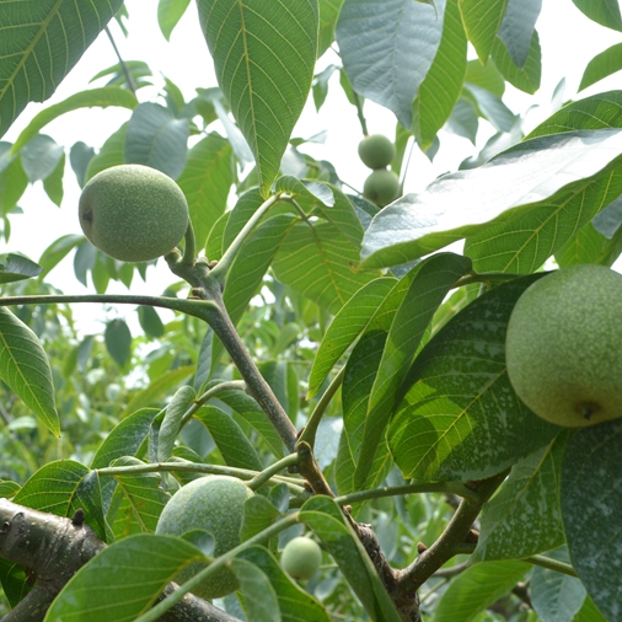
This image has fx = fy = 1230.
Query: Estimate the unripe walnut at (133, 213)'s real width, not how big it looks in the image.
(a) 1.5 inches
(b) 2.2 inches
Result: a
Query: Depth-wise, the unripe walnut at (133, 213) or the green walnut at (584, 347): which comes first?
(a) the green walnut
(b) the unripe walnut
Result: a
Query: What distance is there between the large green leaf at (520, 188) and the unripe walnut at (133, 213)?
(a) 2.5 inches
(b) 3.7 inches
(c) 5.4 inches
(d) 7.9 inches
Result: d
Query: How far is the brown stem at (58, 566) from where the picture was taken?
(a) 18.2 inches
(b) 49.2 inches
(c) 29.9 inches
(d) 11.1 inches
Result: a
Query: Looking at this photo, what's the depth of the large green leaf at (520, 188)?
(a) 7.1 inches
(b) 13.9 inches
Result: b
